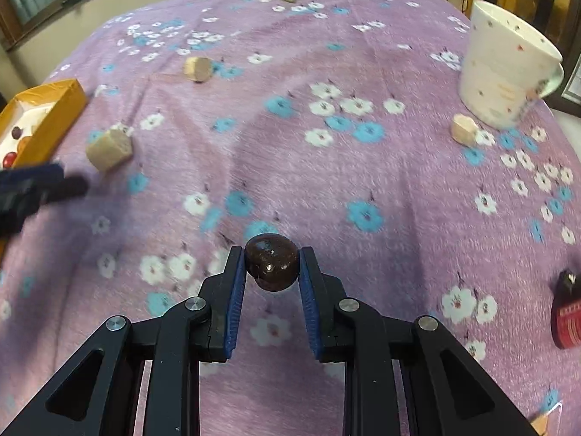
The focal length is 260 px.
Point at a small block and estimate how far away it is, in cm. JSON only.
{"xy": [464, 128], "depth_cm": 16.4}
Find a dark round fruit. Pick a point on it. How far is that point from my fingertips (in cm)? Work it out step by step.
Where the fingertips would meet: at (270, 258), depth: about 12.9 cm
Dark round fruit: at (271, 256), depth: about 11.2 cm
Forward = object depth - fingertip depth = 11.2 - 12.9 = -1.7 cm
Right of the fingertips: about 0.0 cm
Down from the fingertips: about -0.6 cm
Distance = sqrt(forward^2 + right^2 + down^2) = sqrt((-1.7)^2 + 0.0^2 + (-0.6)^2) = 1.8 cm
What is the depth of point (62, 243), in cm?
17.1
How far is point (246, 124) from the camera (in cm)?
21.0
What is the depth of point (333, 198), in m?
0.167
